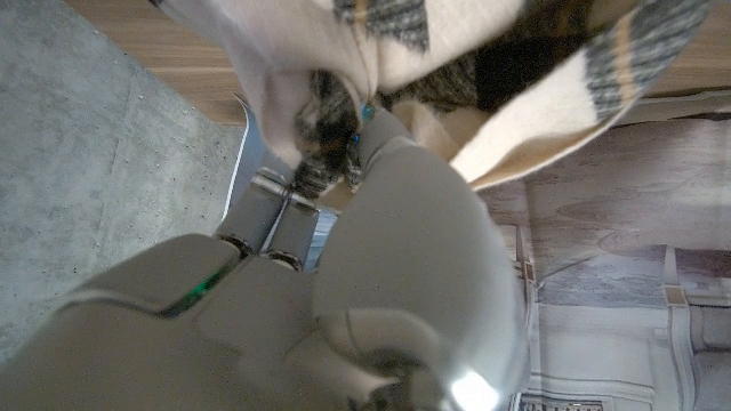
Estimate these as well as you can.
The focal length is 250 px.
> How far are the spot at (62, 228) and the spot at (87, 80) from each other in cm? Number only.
18.1
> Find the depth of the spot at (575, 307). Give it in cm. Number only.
33.0
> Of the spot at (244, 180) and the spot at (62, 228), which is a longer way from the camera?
spot at (244, 180)
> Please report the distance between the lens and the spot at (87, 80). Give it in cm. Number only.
33.3
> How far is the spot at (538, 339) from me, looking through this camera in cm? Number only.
33.2
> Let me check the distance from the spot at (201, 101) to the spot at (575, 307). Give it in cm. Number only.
67.7
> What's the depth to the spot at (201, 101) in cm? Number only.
48.0
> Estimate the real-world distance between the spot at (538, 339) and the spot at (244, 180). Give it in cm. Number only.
49.8
